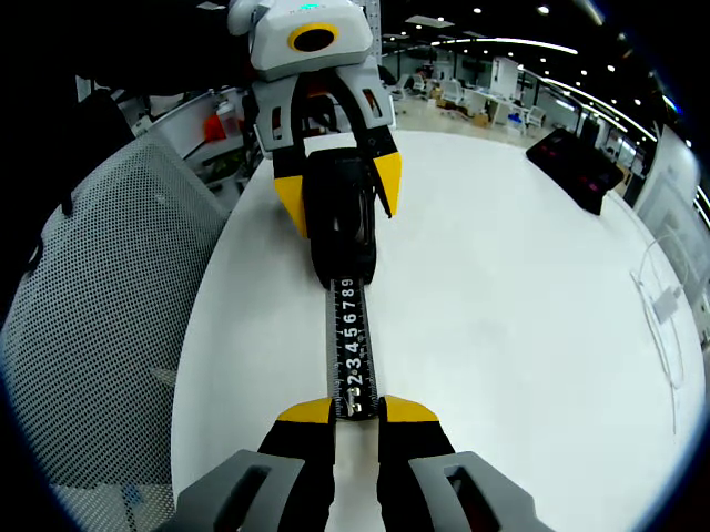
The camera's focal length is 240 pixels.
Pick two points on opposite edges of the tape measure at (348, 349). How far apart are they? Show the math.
Real span: about 2.5 cm
Edges: (328, 352), (370, 346)
Span in pixels = sqrt((370 - 328)^2 + (352 - 346)^2) = 42 px
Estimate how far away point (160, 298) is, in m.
0.164
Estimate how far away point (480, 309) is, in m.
0.159
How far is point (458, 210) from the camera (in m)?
0.232
